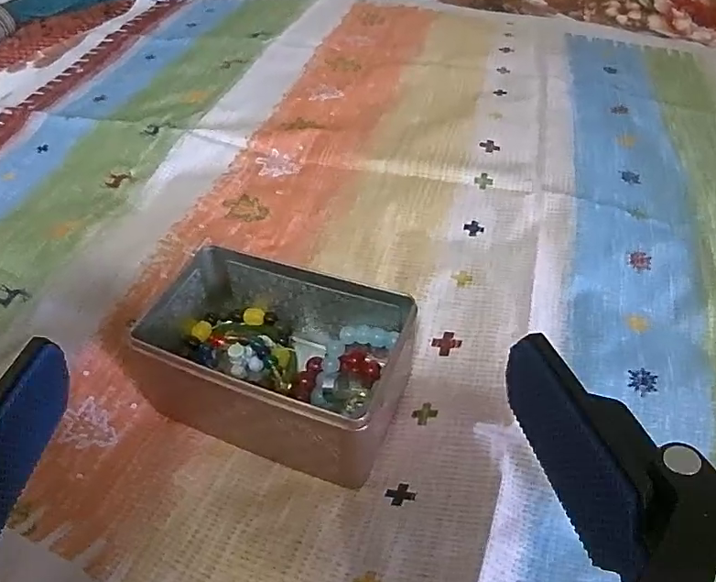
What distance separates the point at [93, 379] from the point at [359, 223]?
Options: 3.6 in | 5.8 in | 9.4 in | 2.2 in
9.4 in
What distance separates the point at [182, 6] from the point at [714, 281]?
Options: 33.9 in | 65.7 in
33.9 in
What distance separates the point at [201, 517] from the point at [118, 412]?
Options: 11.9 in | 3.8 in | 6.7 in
3.8 in
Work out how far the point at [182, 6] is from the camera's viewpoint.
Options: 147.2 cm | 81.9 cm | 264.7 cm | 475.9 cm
81.9 cm
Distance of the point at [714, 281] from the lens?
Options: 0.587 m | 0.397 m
0.397 m
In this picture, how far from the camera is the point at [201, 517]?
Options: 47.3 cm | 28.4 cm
28.4 cm
